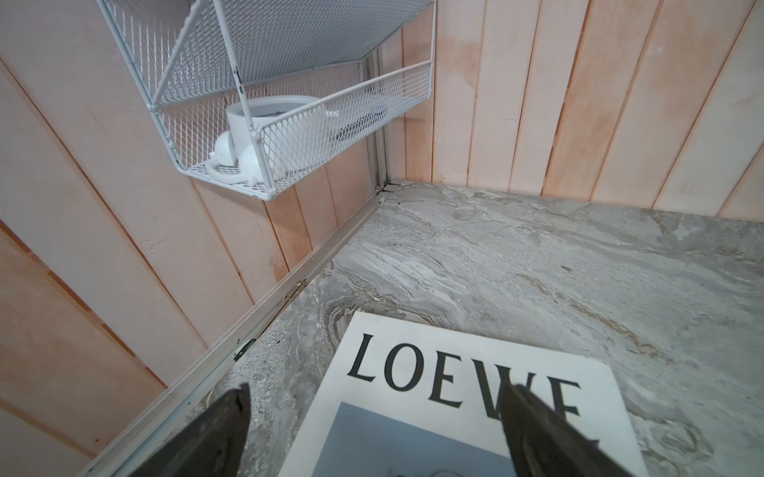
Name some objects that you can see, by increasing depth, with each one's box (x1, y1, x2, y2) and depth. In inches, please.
white LOEWE book: [279, 312, 647, 477]; 6.2 in
white plastic cup: [226, 95, 331, 179]; 7.5 in

